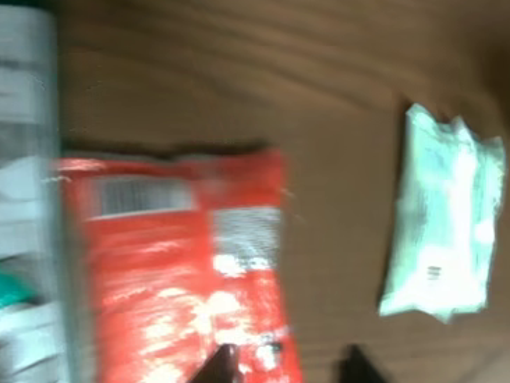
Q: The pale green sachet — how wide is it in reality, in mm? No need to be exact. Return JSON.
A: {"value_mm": 69}
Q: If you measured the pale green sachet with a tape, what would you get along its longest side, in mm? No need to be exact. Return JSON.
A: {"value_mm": 138}
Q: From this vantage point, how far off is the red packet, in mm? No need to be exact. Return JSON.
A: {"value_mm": 209}
